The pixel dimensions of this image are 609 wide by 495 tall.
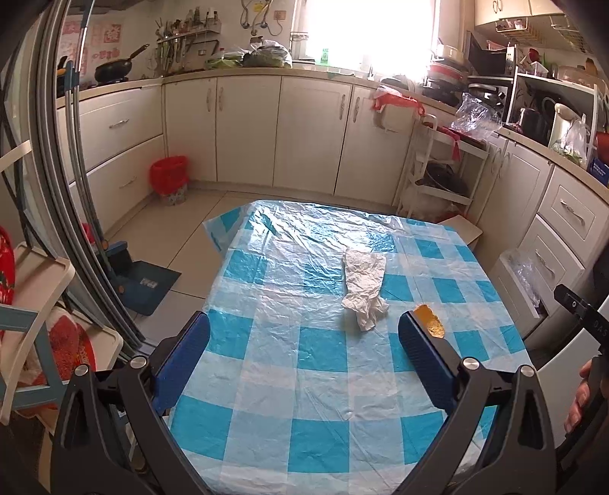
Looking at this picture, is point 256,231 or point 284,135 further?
point 284,135

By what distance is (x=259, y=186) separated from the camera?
1389 millimetres

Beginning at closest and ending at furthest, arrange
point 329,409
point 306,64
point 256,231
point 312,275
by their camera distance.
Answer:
point 329,409 < point 312,275 < point 256,231 < point 306,64

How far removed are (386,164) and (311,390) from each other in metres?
1.261

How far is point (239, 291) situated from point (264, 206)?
220mm

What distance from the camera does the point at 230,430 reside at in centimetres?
15.8

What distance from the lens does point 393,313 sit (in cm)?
29.5

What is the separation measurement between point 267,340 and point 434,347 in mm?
203

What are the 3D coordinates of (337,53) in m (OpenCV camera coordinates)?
(0.251, -1.403, 1.247)

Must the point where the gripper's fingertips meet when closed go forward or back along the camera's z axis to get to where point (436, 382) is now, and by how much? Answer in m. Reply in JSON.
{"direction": "back", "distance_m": 0.063}

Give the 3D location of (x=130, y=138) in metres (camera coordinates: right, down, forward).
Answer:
(-0.920, -0.584, 0.902)

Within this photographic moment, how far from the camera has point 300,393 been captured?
20.0 centimetres

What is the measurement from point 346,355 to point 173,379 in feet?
0.697

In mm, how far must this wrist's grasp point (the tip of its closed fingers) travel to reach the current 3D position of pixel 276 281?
193

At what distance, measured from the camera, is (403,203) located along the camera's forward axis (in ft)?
3.919

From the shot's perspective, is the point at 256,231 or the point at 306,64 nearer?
the point at 256,231

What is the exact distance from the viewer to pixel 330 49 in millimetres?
1233

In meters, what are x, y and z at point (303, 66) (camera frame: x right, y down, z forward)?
(0.007, -1.315, 1.337)

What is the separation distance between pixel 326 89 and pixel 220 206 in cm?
87.3

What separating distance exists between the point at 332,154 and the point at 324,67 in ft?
2.573

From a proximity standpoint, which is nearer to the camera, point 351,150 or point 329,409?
point 329,409

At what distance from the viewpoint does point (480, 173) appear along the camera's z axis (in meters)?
0.926

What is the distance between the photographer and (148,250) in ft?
3.062

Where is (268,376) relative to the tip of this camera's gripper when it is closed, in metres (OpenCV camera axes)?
(-0.034, 0.096, 0.080)

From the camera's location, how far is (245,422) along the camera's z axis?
0.168 m

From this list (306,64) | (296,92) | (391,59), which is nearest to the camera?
(296,92)

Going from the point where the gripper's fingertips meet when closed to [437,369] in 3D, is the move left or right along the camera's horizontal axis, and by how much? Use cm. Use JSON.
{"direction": "right", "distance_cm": 5.1}
